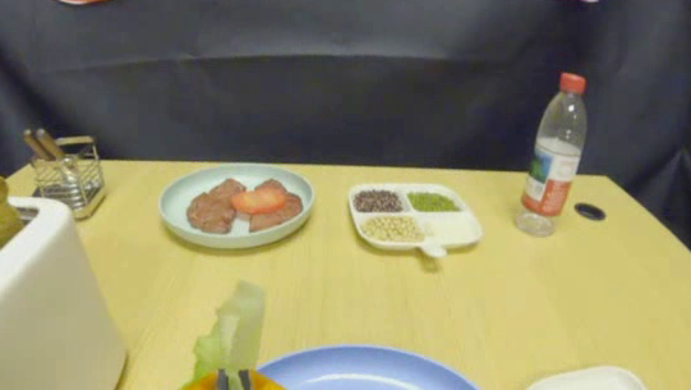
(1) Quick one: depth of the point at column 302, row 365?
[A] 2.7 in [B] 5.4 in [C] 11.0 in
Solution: C
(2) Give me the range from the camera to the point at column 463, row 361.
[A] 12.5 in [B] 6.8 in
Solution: A
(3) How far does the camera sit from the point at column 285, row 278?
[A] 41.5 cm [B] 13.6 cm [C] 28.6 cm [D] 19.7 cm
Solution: A
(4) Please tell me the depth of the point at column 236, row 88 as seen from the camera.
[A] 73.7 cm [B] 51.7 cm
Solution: A
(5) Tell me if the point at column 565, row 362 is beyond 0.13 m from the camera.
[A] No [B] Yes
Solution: B
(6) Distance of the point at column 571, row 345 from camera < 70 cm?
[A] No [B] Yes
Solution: B
